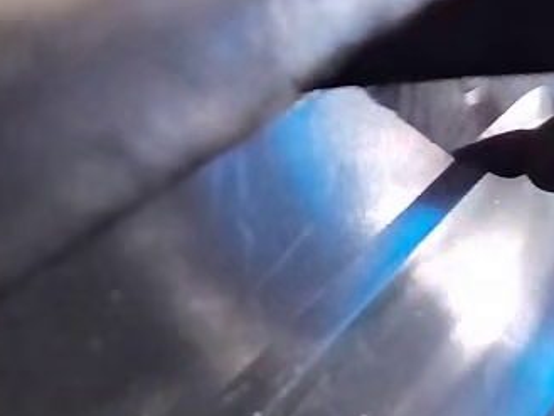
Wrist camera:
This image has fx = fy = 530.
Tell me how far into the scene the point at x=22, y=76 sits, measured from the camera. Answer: The point at x=22, y=76 sits 2.8 inches from the camera.
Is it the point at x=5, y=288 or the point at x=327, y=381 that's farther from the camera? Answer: Seen from the camera, of the point at x=5, y=288 and the point at x=327, y=381 the further one is the point at x=327, y=381.
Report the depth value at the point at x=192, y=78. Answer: The camera is separated from the point at x=192, y=78 by 3.3 inches.
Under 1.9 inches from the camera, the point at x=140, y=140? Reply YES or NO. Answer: NO
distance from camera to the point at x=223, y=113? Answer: The camera sees the point at x=223, y=113 at a depth of 3.5 inches.
